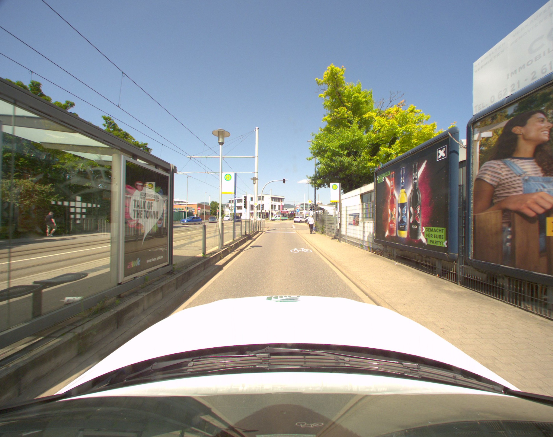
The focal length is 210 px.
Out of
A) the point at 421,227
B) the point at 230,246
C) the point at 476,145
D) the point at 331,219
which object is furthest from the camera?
the point at 331,219

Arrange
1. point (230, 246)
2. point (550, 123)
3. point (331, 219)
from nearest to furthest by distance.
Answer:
1. point (550, 123)
2. point (230, 246)
3. point (331, 219)

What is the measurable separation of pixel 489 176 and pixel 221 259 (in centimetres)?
700

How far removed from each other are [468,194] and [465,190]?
0.10 metres

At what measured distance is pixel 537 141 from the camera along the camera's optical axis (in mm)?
2951

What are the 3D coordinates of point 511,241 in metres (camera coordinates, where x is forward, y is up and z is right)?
(3.26, -0.38, 3.64)

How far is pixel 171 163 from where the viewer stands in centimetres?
430

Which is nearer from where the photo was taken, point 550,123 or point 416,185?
point 550,123

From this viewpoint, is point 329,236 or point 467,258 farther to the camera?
point 329,236

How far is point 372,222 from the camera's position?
8412 millimetres

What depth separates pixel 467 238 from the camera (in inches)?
156

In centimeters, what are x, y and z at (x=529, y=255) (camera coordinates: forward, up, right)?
(302, -55, 363)

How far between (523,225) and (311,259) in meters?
5.12

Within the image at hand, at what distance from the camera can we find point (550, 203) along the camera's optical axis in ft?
9.14

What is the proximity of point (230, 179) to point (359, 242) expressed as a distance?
7.50 m

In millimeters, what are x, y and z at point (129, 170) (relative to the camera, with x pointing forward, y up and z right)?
(3184, 704, -2315)

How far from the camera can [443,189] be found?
4.62 m

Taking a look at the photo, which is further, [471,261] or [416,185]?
[416,185]

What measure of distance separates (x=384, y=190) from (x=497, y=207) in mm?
3843

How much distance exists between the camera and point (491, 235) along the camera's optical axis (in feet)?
11.7

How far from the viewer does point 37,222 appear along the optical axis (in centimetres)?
1415

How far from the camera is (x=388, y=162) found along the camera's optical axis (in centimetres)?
706

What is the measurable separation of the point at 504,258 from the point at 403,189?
319cm
